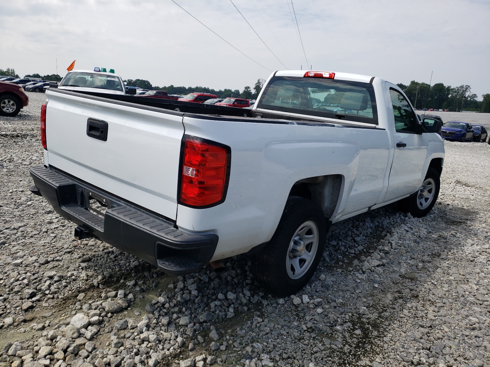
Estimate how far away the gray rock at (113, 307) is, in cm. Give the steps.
Edge pixels: (104, 310), (122, 307)
Physical size ≈ 13.4 cm
Size in the image = √((122 - 104)² + (310 - 307)²) = 18 px
Focal length ≈ 370 px
Depth = focal length × physical size / size in the image = 370 × 13.4 / 18 = 275.4 cm
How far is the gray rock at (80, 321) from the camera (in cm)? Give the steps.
Edge pixels: (72, 317), (88, 325)
Physical size ≈ 12.5 cm
Size in the image = √((88 - 72)² + (325 - 317)²) = 18 px
Depth = focal length × physical size / size in the image = 370 × 12.5 / 18 = 256.9 cm
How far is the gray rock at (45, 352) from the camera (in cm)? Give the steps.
Edge pixels: (38, 350), (52, 350)
Physical size ≈ 8.6 cm
Size in the image = 52 - 38 = 14 px
Depth = focal length × physical size / size in the image = 370 × 8.6 / 14 = 227.3 cm
